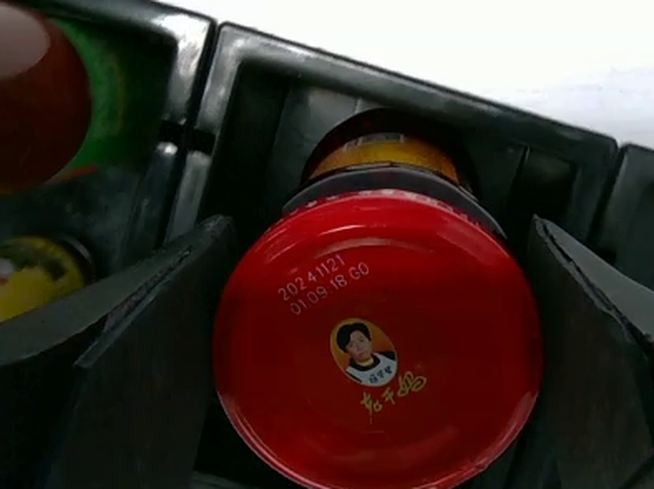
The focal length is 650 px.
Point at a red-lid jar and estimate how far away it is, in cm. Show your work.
Position in the image: (379, 350)
Edges: (291, 477), (477, 202)
Size in the image = √((477 − 291)² + (477 − 202)²) = 332 px
Physical size ≈ 6.5 cm
Depth = focal length × physical size / size in the image = 650 × 6.5 / 332 = 12.7 cm
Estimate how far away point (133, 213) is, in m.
0.191
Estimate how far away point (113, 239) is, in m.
0.266
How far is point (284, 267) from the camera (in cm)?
11.5
